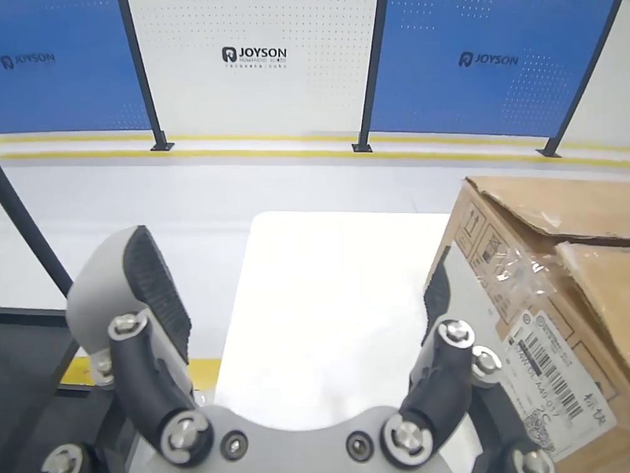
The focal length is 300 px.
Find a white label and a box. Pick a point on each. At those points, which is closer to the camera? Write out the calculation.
White label: pixel (562, 408), depth: about 16.9 cm
Box: pixel (570, 277), depth: about 18.9 cm
Compare the depths: 16.9 < 18.9
Closer to the camera: white label
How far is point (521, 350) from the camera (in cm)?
20.7
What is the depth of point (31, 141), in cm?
210.3
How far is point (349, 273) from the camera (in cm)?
41.6
